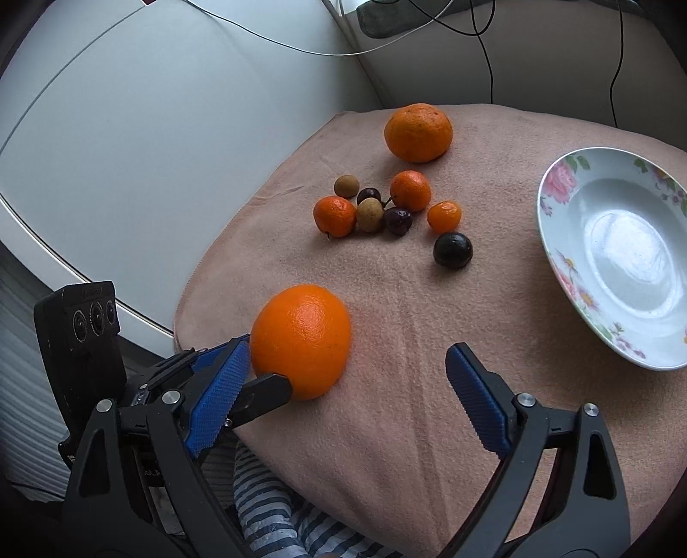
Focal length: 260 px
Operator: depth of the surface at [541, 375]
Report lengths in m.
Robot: 0.11 m
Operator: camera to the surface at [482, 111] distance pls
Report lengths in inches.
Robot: 10 in
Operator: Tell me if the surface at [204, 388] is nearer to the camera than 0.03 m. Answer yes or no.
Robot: No
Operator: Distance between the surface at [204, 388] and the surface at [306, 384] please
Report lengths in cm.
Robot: 7 cm
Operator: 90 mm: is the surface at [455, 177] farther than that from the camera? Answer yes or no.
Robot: Yes
